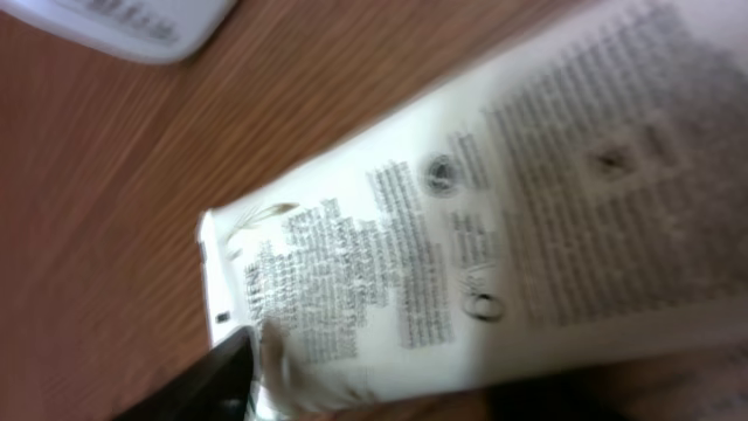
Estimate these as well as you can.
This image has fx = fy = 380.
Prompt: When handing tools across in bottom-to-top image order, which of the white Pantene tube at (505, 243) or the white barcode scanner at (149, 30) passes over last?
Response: the white barcode scanner

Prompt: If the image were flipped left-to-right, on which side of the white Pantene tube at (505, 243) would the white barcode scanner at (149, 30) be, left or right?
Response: right

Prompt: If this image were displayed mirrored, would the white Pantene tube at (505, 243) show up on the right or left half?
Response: left

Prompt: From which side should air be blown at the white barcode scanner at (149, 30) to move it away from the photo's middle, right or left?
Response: right

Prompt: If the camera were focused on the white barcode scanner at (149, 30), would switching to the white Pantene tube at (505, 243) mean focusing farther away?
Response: no

